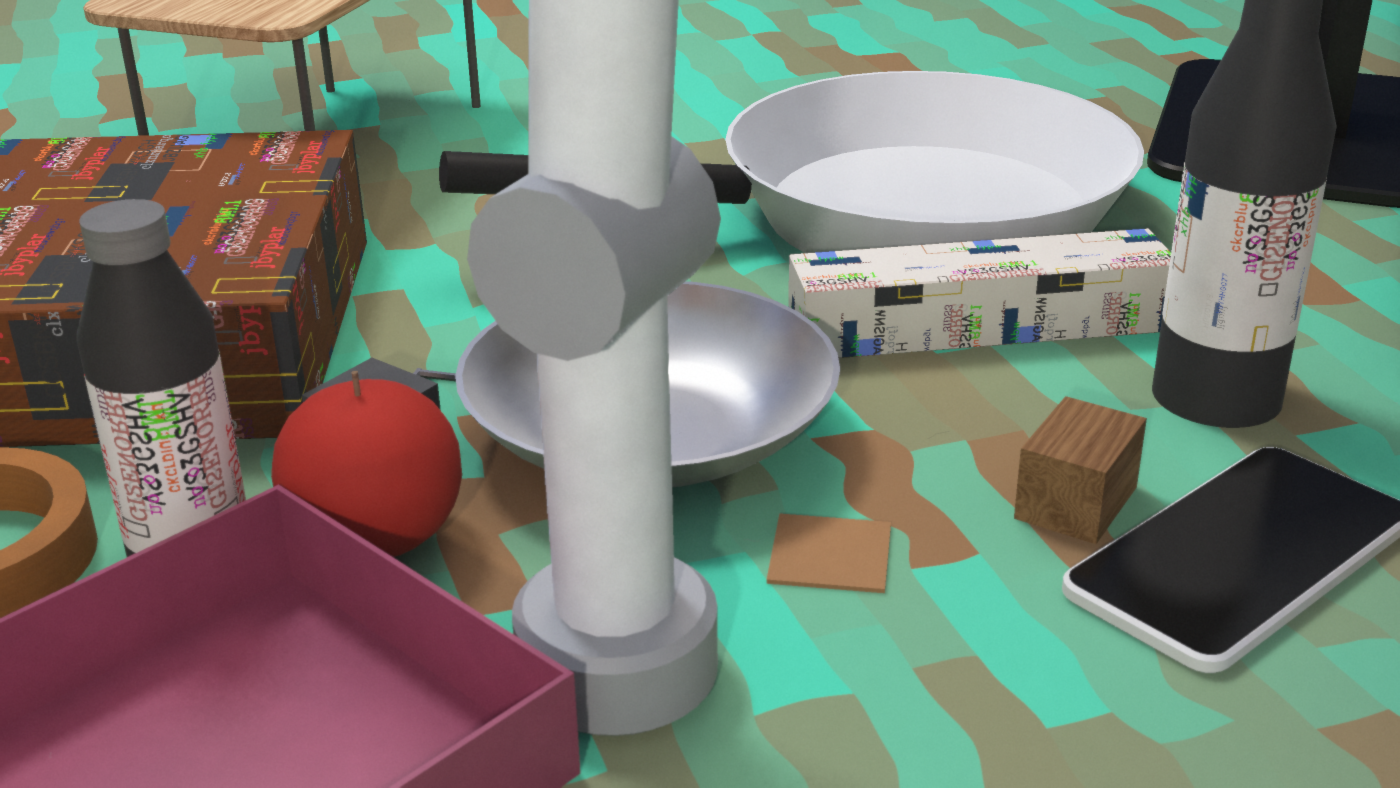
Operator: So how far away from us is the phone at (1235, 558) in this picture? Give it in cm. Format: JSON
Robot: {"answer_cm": 64.6}
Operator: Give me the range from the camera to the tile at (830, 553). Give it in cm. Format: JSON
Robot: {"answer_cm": 66.3}
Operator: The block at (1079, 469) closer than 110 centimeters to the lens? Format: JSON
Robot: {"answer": true}
